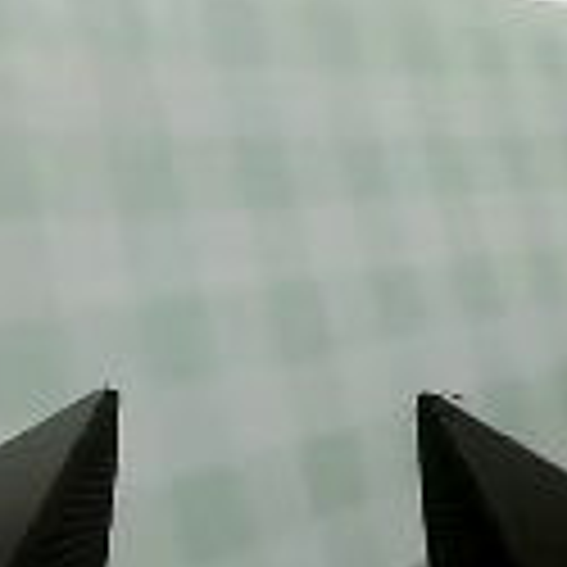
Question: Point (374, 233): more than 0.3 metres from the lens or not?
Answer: Yes

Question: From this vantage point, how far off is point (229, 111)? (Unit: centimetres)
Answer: 53.9

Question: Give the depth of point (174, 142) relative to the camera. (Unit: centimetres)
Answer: 50.9

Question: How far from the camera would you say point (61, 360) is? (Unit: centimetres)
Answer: 44.2

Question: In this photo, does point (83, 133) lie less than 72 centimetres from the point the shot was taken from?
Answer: Yes

